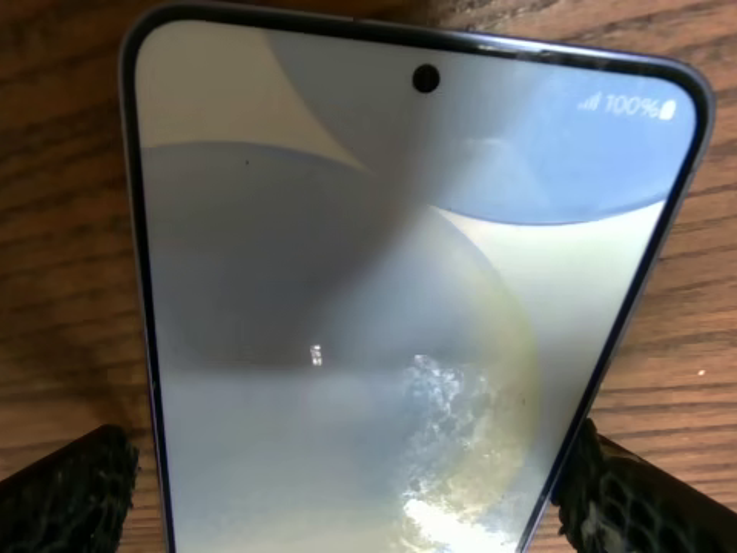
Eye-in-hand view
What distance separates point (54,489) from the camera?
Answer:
The depth of point (54,489) is 0.071 meters.
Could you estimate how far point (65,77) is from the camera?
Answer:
Point (65,77) lies at roughly 0.067 meters from the camera.
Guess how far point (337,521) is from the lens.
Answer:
From the viewpoint of this photo, point (337,521) is 0.100 meters away.
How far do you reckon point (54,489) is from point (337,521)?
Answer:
The 3D distance between point (54,489) and point (337,521) comes to 0.052 meters.
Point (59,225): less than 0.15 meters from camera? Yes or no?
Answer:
yes
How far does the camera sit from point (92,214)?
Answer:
The range from the camera to point (92,214) is 0.076 meters.
